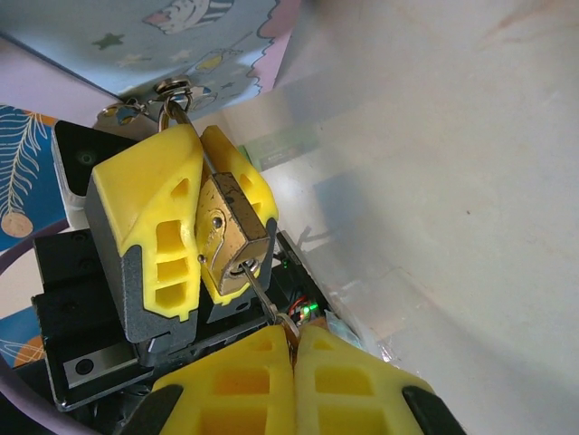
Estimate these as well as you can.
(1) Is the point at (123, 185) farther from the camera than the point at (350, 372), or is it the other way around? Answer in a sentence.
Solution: From the camera's viewpoint, the farther of the point at (123, 185) and the point at (350, 372) is the point at (123, 185).
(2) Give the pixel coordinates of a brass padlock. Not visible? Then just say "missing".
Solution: (231, 237)
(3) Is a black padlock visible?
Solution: no
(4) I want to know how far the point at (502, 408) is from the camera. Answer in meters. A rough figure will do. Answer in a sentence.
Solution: The point at (502, 408) appears at a camera distance of 0.10 metres.
